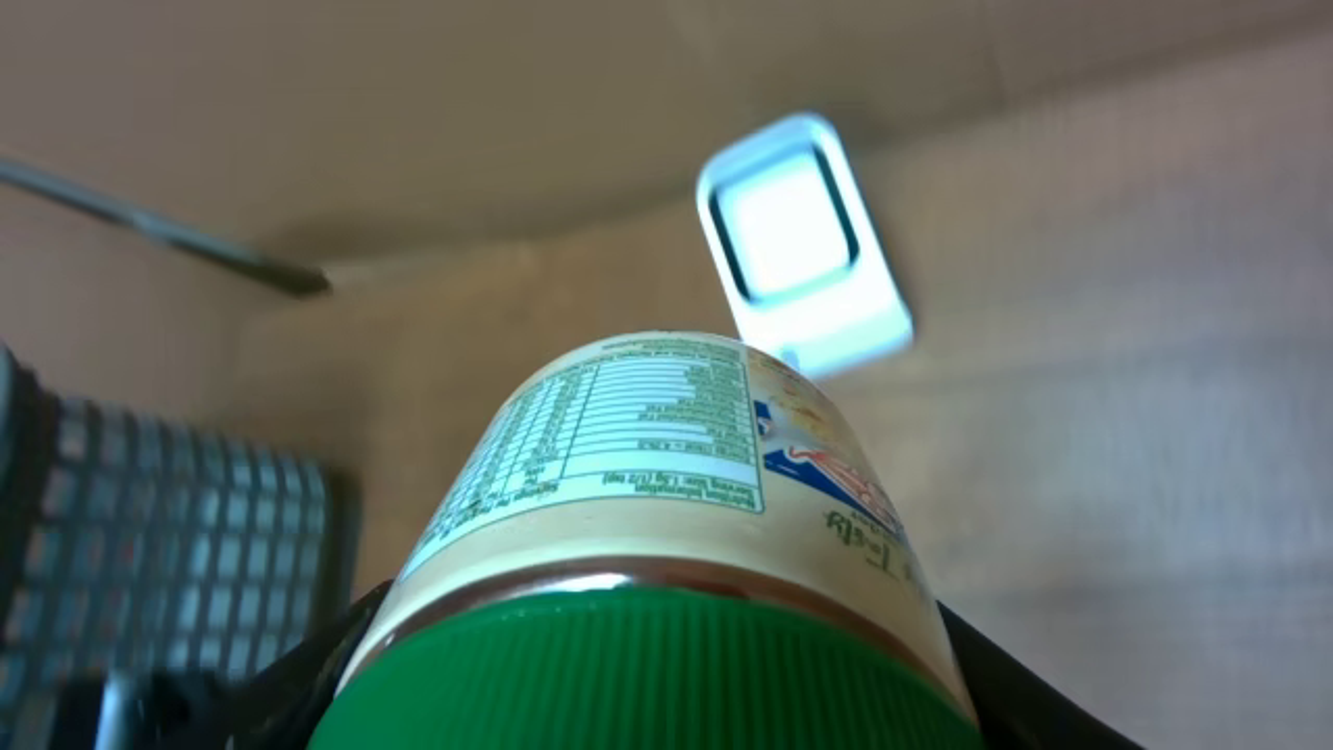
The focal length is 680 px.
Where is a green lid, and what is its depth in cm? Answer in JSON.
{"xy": [627, 667], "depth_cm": 5.4}
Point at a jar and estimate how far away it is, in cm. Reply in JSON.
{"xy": [659, 594], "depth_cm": 5.8}
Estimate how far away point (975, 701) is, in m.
0.07
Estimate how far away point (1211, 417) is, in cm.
31.5
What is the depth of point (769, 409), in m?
0.09
